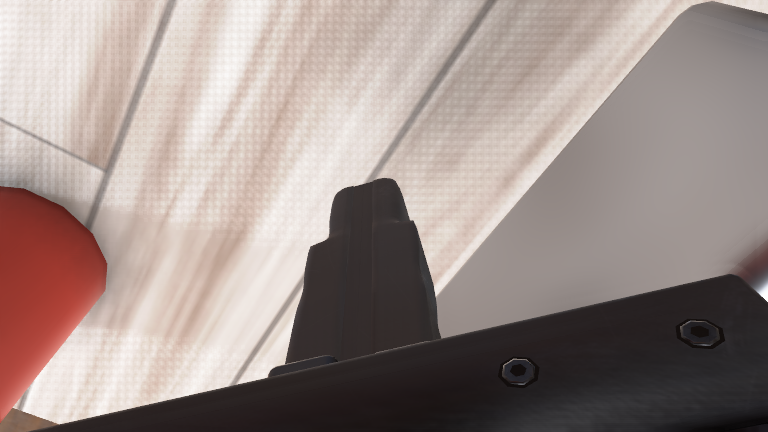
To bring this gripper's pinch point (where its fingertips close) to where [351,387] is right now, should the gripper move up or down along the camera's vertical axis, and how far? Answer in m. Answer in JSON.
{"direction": "down", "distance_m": 0.024}

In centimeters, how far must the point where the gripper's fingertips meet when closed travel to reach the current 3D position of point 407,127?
14.5

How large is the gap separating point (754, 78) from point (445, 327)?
112 mm

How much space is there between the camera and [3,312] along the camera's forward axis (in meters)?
0.260

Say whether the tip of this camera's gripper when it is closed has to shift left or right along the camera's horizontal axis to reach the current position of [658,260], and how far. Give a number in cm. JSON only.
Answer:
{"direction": "right", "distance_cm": 6.1}

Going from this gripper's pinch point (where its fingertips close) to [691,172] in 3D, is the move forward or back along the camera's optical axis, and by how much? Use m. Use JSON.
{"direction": "back", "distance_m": 0.047}

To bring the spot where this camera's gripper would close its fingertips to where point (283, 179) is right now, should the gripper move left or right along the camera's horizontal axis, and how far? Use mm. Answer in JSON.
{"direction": "left", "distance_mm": 59}

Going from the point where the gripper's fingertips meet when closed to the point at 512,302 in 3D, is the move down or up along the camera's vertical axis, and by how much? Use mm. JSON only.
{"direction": "down", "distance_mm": 27}

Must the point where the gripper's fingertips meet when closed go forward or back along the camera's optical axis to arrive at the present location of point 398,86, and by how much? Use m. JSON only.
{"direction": "forward", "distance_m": 0.124}

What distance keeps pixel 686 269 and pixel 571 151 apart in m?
0.066

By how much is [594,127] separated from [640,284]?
0.204ft

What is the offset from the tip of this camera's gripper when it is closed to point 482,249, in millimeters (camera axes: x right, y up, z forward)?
(38, -14, 22)

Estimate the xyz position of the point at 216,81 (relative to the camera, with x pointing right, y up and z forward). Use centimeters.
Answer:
(-9.4, 7.5, 28.0)

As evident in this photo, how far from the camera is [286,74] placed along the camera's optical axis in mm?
278

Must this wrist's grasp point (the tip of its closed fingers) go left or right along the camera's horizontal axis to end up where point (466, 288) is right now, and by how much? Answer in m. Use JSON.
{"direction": "right", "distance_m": 0.032}

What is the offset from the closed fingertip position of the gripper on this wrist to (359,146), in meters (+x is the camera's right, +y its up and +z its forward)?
(-0.011, 0.040, 0.142)

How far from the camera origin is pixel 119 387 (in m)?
0.407

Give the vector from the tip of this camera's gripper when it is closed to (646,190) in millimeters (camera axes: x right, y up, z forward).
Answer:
(66, 4, -37)

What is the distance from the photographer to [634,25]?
0.261 m

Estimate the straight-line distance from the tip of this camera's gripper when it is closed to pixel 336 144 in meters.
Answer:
0.150
